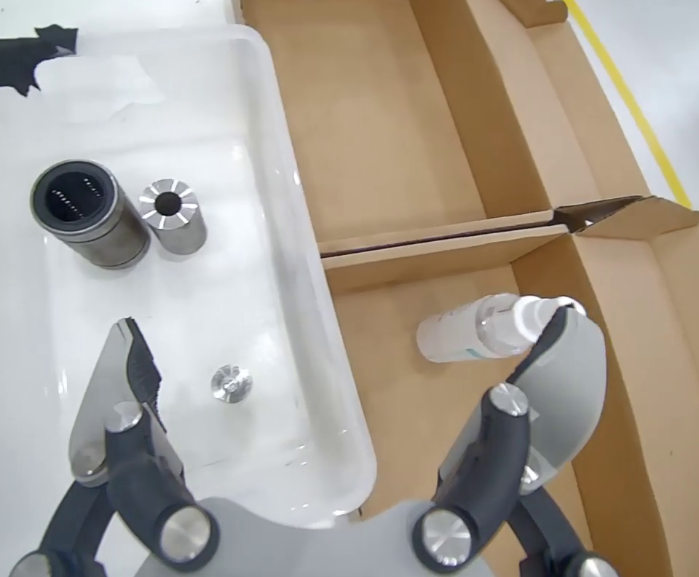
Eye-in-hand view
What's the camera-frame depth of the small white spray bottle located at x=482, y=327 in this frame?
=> 212 millimeters
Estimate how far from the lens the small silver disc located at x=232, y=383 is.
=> 216 millimeters
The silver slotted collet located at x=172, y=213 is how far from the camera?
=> 238 millimeters
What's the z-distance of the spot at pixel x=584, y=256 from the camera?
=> 278 millimeters
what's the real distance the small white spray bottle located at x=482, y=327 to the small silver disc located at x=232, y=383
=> 159 millimeters
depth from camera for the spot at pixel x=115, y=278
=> 255 millimeters
